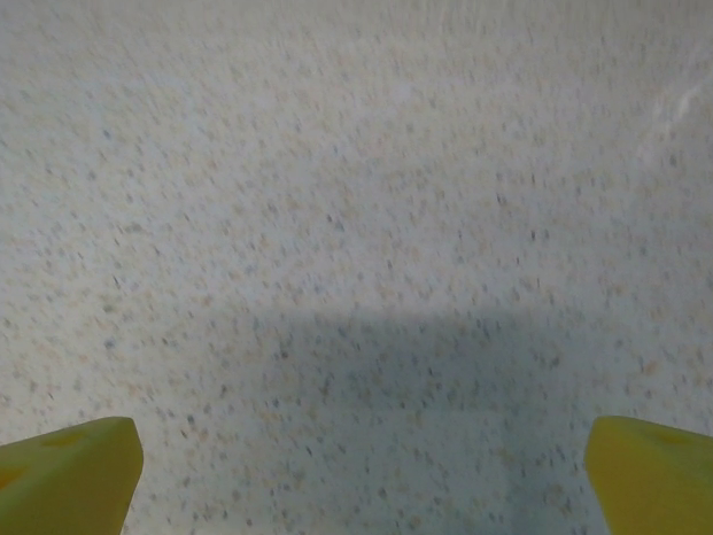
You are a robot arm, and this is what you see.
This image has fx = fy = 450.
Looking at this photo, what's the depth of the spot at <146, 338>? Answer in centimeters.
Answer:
Approx. 19.0 cm.
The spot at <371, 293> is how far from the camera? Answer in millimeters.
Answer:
Approx. 202 mm.
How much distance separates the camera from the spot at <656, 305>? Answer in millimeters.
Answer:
Approx. 199 mm.
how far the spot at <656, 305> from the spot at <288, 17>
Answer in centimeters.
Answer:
Approx. 29.4 cm.
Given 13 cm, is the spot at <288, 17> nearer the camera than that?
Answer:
No.
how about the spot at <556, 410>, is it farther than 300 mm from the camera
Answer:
No.
